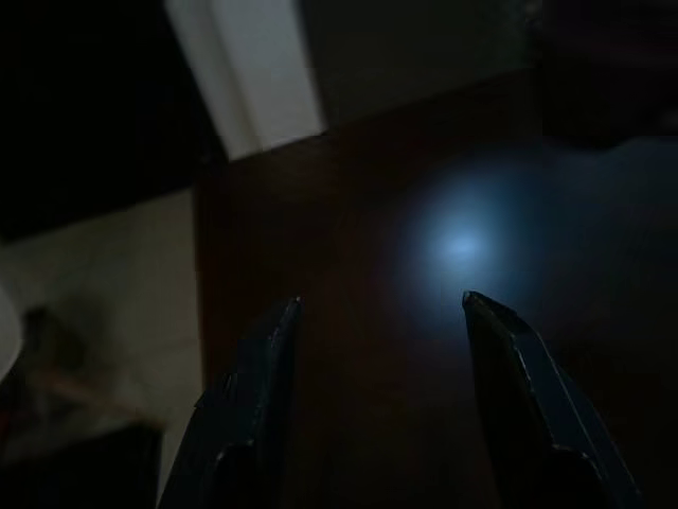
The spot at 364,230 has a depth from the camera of 0.358 m.
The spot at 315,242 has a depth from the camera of 0.359 m.
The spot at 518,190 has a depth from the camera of 0.361 m.
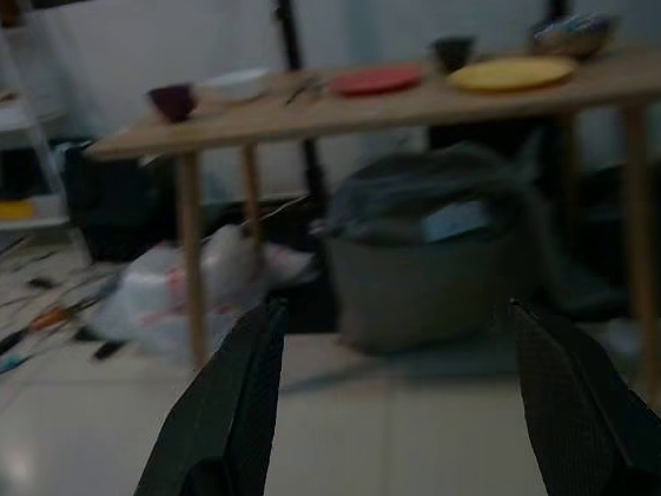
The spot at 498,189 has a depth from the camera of 1.073 m.
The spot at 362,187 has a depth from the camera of 1.204 m.
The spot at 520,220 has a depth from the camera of 1.046 m.
